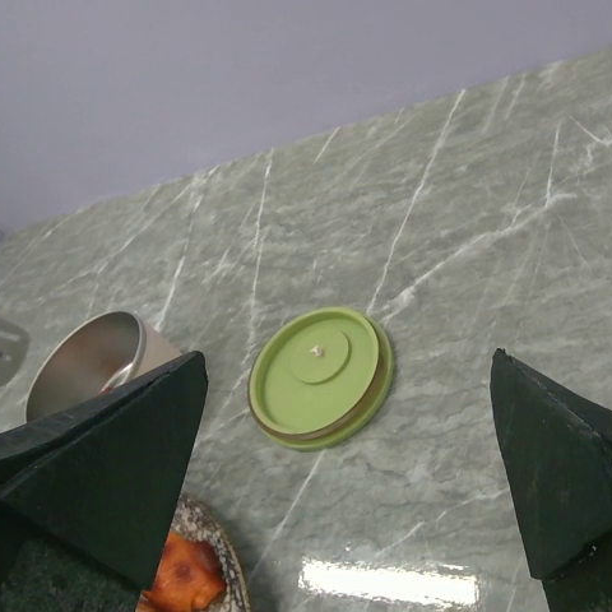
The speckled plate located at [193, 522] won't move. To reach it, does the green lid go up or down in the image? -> down
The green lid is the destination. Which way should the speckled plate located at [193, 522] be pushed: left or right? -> right
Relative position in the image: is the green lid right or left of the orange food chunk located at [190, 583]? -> right
